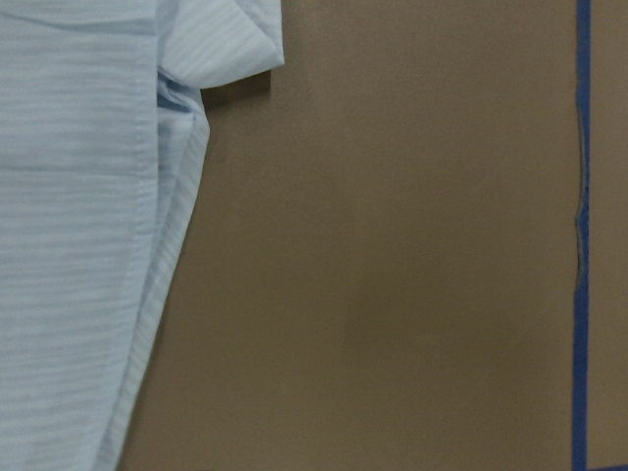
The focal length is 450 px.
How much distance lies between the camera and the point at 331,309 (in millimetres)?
210

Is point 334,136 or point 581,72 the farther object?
point 581,72

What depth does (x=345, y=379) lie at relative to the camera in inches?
8.29

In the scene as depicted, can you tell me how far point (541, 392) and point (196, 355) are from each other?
17.9 cm

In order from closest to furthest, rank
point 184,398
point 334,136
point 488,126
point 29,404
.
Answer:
point 29,404 < point 184,398 < point 334,136 < point 488,126

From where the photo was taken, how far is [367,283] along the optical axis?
215 millimetres

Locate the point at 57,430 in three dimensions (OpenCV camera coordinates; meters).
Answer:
(-0.098, 0.074, 0.171)

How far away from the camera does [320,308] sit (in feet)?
0.683

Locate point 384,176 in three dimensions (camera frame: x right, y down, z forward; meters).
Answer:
(0.033, -0.028, 0.219)

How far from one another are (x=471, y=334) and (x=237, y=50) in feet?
0.565

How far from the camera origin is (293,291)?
205 mm

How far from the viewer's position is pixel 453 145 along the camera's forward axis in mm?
229

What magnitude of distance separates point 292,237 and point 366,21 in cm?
11.1

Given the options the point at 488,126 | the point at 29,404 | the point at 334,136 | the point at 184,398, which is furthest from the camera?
the point at 488,126

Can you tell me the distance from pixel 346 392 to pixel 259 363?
0.144 ft

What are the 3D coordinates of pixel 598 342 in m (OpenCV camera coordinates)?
(0.156, 0.060, 0.250)

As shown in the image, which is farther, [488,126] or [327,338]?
[488,126]

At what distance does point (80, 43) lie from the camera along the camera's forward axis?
0.570 ft

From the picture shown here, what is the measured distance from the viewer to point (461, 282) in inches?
8.99

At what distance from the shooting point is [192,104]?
0.184 meters

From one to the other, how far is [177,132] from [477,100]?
0.494 feet

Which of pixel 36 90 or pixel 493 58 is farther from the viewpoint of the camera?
pixel 493 58
